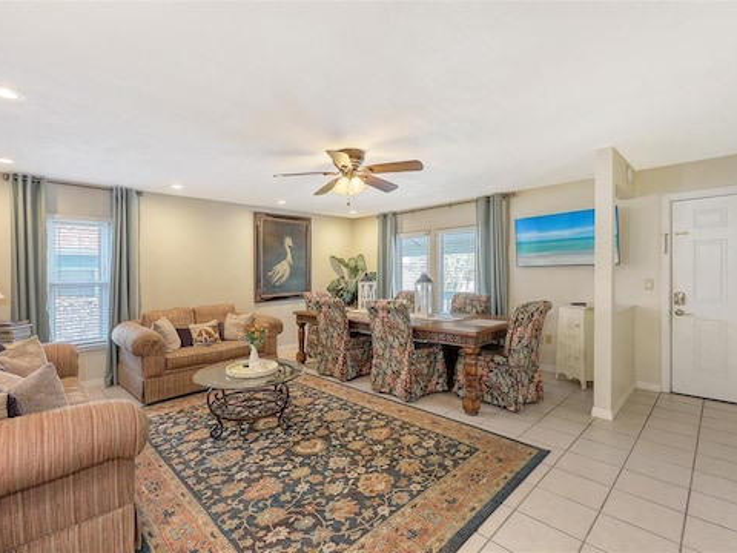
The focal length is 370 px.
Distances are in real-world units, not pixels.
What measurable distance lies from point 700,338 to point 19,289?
273 inches

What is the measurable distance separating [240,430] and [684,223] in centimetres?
472

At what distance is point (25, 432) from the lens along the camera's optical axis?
1350 millimetres

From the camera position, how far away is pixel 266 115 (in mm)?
2473

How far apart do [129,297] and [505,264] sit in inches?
192

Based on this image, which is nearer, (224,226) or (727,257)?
(727,257)

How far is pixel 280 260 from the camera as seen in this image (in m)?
6.07

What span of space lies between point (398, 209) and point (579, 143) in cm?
329

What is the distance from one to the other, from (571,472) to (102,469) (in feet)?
8.88

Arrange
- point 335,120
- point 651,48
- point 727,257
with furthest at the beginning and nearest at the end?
point 727,257 > point 335,120 > point 651,48

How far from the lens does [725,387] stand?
3950 millimetres

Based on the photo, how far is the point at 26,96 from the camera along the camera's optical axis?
6.71ft

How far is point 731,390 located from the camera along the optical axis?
3921mm

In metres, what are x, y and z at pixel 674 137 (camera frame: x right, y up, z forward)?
(2.41, 1.11, 3.24)

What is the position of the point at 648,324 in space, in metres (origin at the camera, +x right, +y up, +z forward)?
(2.95, -0.51, 4.30)

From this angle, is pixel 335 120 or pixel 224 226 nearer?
pixel 335 120

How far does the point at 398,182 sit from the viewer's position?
14.6 feet

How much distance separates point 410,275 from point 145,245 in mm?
4108

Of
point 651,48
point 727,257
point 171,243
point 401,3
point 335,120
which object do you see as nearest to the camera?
point 401,3

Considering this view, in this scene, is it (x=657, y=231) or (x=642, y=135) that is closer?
(x=642, y=135)

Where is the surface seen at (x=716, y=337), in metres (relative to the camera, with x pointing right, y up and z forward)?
(3.33, -0.59, 3.98)

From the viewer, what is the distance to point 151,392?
3578 mm

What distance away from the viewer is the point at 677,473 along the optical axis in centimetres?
259
